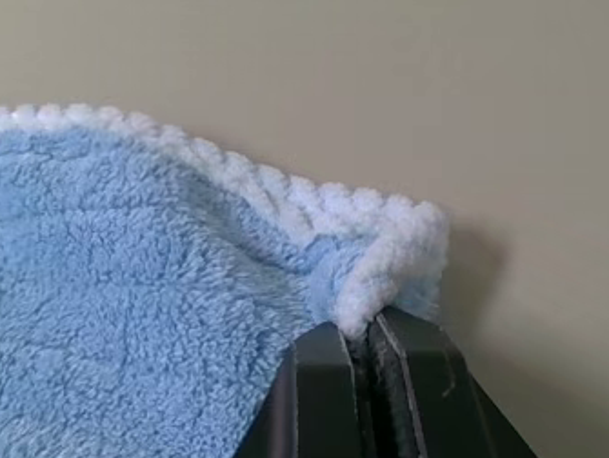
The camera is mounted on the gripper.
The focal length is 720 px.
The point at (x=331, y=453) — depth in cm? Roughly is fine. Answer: 6
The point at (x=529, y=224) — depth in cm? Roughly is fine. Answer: 12
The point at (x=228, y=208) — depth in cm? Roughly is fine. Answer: 12
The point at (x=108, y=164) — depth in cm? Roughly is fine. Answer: 12
